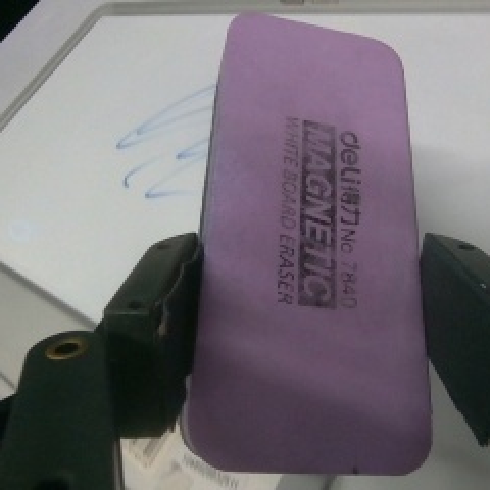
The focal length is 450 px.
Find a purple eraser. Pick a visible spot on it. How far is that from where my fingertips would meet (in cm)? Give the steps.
Where the fingertips would meet: pixel (299, 270), depth ≈ 11.2 cm
Purple eraser: pixel (309, 397), depth ≈ 8.3 cm
Ahead = object depth - fingertip depth = 8.3 - 11.2 = -2.9 cm
Right of the fingertips ≈ 0.0 cm
Down from the fingertips ≈ 2.2 cm
Distance = √(ahead² + right² + down²) = √((-2.9)² + 0.0² + 2.2²) = 3.6 cm
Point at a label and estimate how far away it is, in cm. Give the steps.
Location: (321, 156)
Edges: (280, 212), (360, 215)
Span in pixels = √((360 - 280)² + (215 - 212)²) = 80 px
Real span ≈ 1.7 cm
Depth = focal length × real span / span in pixels = 450 × 1.7 / 80 = 9.6 cm
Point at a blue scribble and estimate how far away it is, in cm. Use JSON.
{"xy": [168, 139], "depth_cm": 28.0}
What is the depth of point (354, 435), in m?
0.08
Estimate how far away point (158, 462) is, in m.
0.17
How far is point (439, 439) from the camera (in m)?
0.14
